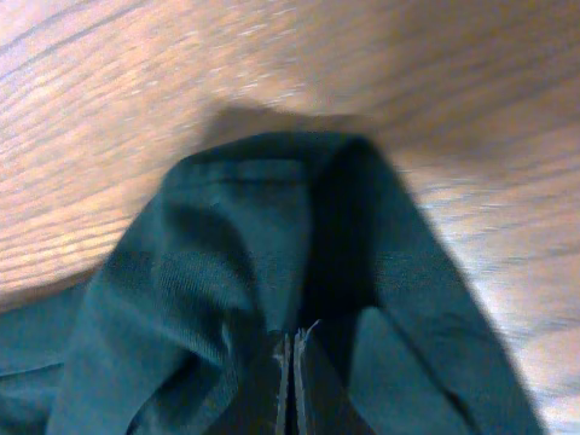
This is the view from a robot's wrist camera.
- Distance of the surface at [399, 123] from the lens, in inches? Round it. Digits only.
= 5
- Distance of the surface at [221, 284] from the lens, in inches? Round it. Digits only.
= 6
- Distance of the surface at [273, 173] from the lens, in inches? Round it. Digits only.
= 6
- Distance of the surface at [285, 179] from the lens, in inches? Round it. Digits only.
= 6
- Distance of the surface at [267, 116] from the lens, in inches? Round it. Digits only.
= 6
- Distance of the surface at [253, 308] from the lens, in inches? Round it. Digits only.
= 6
